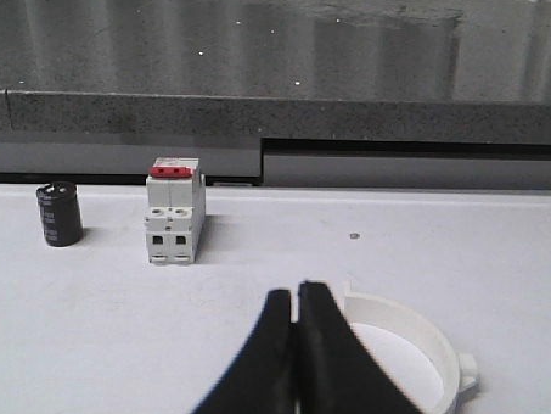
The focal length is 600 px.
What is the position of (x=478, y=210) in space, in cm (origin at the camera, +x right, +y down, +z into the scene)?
(19.1, 0.3, 55.9)

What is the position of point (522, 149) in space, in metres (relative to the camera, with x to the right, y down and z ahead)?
(0.247, -0.058, 0.591)

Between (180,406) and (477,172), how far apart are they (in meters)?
0.380

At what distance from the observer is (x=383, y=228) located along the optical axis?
53.1 centimetres

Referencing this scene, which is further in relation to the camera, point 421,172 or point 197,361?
point 421,172

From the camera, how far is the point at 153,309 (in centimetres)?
43.1

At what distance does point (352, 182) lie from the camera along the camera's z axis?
60.4cm

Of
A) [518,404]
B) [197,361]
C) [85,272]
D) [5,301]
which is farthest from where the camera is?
[85,272]

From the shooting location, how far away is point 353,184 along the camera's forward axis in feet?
1.987

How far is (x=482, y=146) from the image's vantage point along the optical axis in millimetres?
592

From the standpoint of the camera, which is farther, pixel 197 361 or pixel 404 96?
pixel 404 96

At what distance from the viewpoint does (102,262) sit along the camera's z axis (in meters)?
0.483

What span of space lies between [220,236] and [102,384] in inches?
6.92

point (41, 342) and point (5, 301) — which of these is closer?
point (41, 342)

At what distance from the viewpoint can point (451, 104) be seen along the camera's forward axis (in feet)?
1.770

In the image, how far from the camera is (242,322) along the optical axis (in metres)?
0.418

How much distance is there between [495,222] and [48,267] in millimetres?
381

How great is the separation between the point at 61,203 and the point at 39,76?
0.176 metres

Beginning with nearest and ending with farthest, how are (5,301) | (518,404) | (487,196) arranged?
(518,404) → (5,301) → (487,196)

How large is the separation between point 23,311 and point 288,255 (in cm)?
19.8

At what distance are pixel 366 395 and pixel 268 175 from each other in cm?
53.1

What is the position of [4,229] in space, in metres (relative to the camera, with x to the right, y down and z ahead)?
(-0.233, 0.019, 0.529)

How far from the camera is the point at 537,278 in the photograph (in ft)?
1.520
